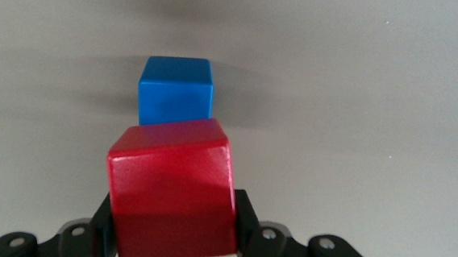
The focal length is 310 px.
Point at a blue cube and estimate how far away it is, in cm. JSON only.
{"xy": [176, 89], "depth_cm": 20.7}
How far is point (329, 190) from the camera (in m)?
0.31
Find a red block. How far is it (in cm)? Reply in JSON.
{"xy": [172, 190], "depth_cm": 12.8}
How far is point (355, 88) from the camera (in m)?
0.26
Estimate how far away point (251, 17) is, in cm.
23.4
